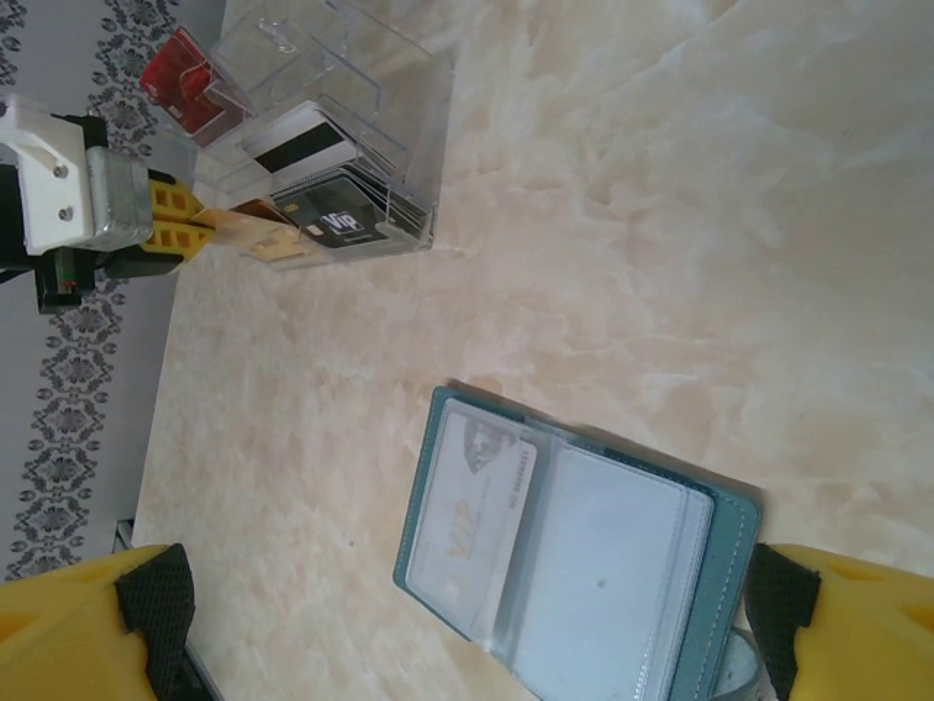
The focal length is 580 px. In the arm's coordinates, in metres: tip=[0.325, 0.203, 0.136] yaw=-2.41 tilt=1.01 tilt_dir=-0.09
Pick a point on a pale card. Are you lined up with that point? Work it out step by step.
Pale card: pixel (470, 517)
Spot straight below the gripper: (761, 531)
Gap right in the image ~ -0.121 m
Gap up in the image ~ 0.000 m
Image right, in the arm's axes = (cos(yaw), sin(yaw)) = (cos(-2.41), sin(-2.41)) = (-0.744, -0.668)
Image up, in the arm's axes = (-sin(yaw), cos(yaw)) = (0.668, -0.744)
Move = gap right * image right + gap up * image up = -0.121 * (-0.744, -0.668) + 0.000 * (0.668, -0.744) = (0.090, 0.081) m
New position = tip + move = (0.325, 0.203) + (0.090, 0.081) = (0.415, 0.284) m
Length of the move = sqrt(0.090**2 + 0.081**2) = 0.121 m
Lined up (within 0.02 m)? 0.121 >= 0.02, so no
